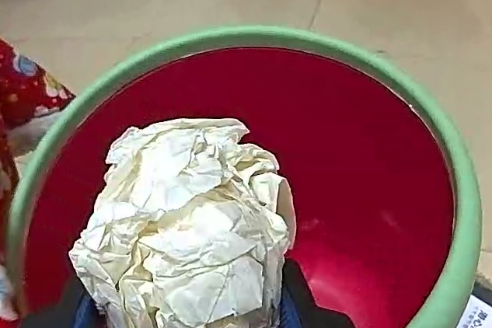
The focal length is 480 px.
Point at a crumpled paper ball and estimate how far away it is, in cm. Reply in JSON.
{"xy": [190, 245], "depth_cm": 9.4}
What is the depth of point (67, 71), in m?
1.362
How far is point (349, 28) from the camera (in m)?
1.169
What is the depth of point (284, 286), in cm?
9.9
